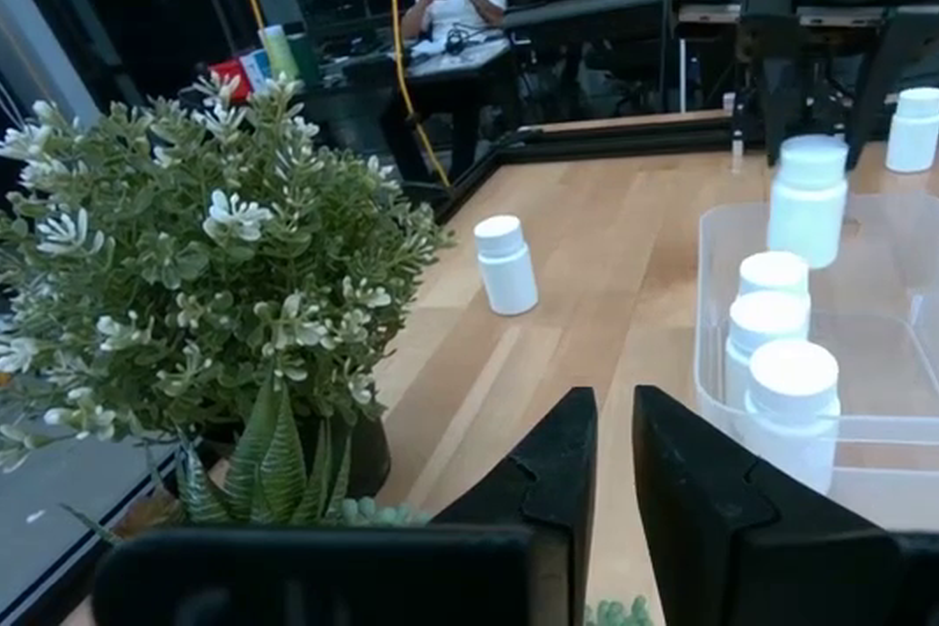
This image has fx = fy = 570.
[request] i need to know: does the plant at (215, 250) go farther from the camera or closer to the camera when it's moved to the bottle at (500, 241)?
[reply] farther
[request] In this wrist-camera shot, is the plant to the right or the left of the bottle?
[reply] left
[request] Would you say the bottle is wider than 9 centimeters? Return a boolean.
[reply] false
